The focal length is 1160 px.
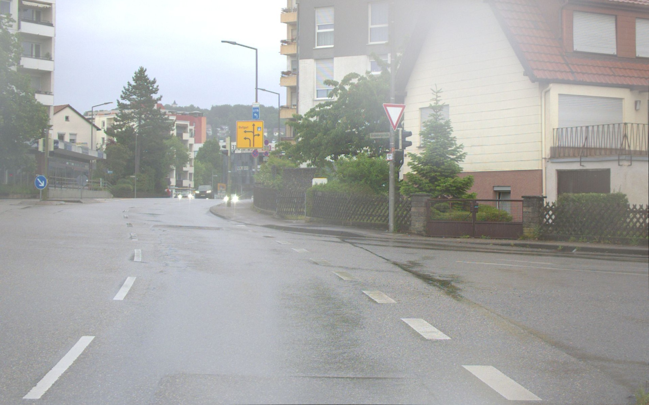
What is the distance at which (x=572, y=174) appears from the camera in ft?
106

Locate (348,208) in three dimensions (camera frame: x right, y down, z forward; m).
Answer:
(0.77, 0.29, 34.23)

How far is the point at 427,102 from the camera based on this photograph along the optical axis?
38.3 metres

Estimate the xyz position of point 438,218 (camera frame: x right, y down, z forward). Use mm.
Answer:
(3116, 536, 31146)

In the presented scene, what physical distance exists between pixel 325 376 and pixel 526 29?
25714 mm

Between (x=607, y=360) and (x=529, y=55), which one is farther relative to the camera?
(x=529, y=55)

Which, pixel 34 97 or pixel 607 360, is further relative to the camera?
pixel 34 97

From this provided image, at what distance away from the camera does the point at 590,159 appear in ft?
103

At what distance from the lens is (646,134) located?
34.0 m

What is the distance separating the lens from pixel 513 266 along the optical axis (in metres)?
20.3

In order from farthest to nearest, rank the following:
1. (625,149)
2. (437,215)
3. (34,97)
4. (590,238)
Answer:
(34,97), (625,149), (437,215), (590,238)

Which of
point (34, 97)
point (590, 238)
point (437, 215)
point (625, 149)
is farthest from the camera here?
point (34, 97)

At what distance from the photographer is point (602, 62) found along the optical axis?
1330 inches

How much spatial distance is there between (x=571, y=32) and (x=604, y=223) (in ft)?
23.5

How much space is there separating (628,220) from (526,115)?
5495mm

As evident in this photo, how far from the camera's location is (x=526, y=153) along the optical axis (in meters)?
33.6

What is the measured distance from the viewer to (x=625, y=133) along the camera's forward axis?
110ft

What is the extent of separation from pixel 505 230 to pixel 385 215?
4130 millimetres

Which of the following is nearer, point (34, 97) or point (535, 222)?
point (535, 222)

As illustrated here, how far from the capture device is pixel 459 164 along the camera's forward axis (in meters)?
31.9

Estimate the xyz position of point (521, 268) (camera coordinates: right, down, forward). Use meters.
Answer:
(3.35, 1.18, 19.52)

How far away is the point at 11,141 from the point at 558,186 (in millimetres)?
49745

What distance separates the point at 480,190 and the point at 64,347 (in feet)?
86.7
